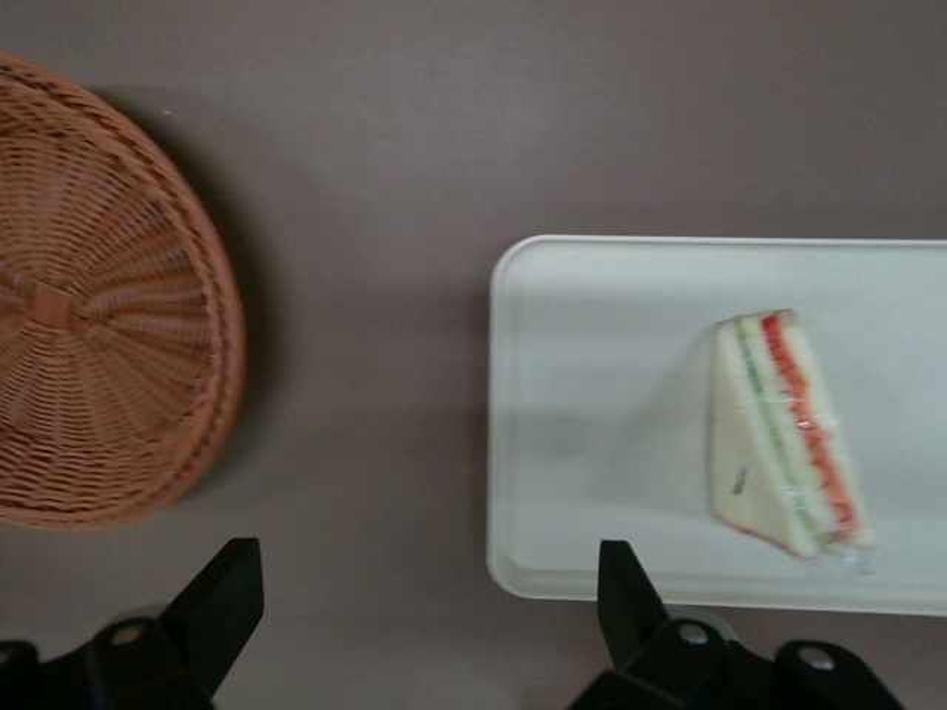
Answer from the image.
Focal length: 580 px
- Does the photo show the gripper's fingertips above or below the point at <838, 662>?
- above
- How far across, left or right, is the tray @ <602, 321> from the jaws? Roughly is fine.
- right: 10 centimeters
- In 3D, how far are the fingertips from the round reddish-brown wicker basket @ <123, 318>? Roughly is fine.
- 32 centimeters
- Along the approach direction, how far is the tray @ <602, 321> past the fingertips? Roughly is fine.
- 22 centimeters
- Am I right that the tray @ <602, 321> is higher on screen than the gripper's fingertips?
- yes
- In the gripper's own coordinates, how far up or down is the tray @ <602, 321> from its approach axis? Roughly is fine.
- up: 4 centimeters
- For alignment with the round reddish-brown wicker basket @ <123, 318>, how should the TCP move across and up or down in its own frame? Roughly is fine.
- left: 22 centimeters and up: 4 centimeters
